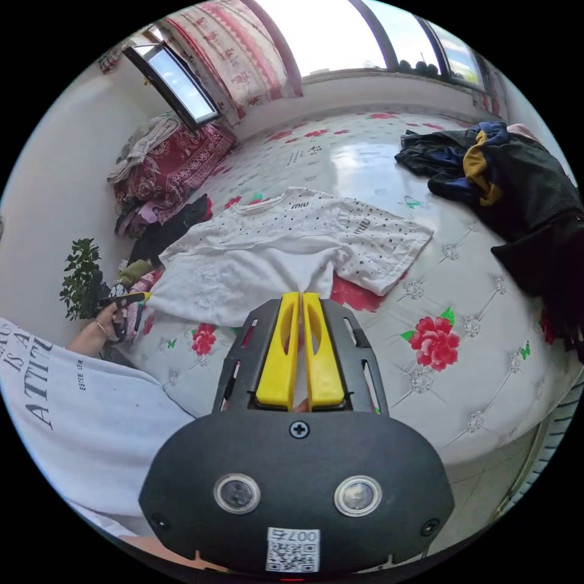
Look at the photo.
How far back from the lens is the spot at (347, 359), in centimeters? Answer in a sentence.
From the viewpoint of this photo, the spot at (347, 359) is 7.0 cm away.
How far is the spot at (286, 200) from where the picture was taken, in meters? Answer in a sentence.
The range from the camera to the spot at (286, 200) is 0.448 m.
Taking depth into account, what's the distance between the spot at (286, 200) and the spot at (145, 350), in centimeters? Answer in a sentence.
Measured point to point, the spot at (286, 200) and the spot at (145, 350) are 63.0 cm apart.
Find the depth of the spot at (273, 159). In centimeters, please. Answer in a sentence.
The depth of the spot at (273, 159) is 68.6 cm.
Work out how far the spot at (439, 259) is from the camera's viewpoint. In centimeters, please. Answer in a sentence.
Relative to the camera, the spot at (439, 259) sits at a depth of 22.1 cm.
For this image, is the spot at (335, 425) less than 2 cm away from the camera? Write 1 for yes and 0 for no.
0
